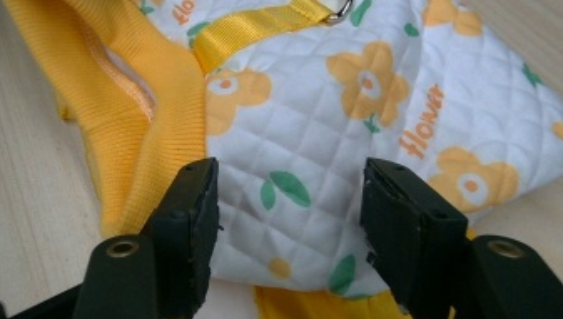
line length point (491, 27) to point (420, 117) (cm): 9.7
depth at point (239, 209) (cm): 9.2
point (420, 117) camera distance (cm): 12.8
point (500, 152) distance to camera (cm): 12.4
